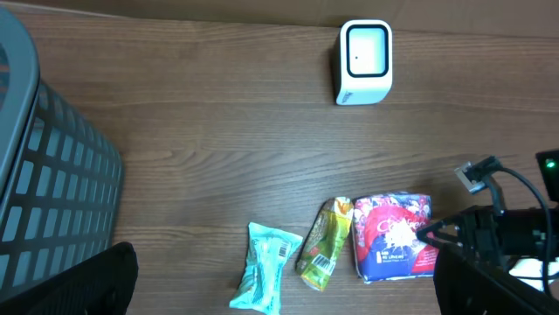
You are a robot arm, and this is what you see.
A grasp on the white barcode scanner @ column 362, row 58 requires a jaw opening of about 10 centimetres.
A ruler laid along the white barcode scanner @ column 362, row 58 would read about 14 centimetres.
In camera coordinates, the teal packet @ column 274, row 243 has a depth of 43 centimetres.
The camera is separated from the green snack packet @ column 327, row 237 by 43 centimetres.
